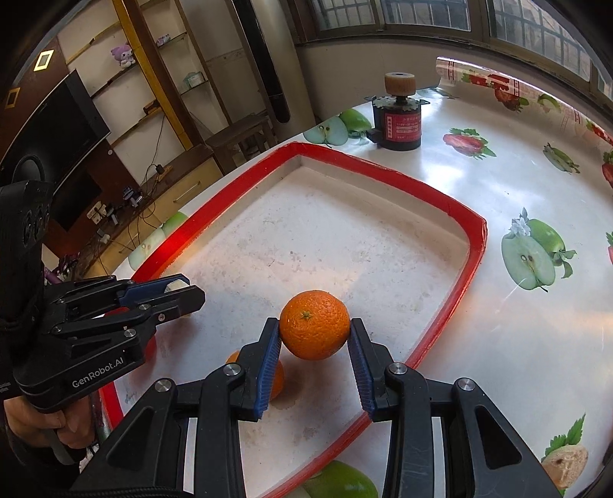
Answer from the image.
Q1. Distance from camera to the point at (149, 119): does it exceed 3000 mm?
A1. no

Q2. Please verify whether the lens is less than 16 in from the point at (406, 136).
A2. yes

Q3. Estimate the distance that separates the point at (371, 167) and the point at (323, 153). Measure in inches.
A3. approximately 2.1 in

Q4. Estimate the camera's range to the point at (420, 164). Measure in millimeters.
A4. approximately 217 mm

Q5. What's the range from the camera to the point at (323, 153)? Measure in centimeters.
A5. approximately 20.8 cm

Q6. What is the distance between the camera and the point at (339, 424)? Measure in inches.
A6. approximately 4.3 in

